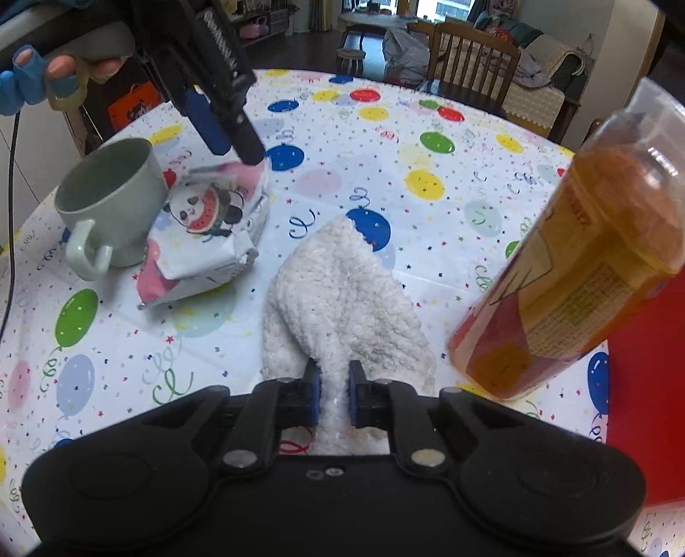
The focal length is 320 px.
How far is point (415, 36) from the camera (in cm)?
276.2
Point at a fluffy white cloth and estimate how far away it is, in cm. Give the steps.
Position in the image: (343, 295)
Edges: (261, 361), (418, 319)
Apparent size = sqrt((418 - 261)**2 + (361 - 319)**2) = 163 px
Physical size ~ 8.2 cm
Depth = focal length * physical size / apparent size = 320 * 8.2 / 163 = 16.1 cm
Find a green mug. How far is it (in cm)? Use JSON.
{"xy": [107, 201], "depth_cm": 15.3}
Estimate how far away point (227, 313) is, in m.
0.199
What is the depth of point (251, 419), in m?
0.071
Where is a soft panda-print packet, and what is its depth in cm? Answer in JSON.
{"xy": [205, 239], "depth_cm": 18.3}
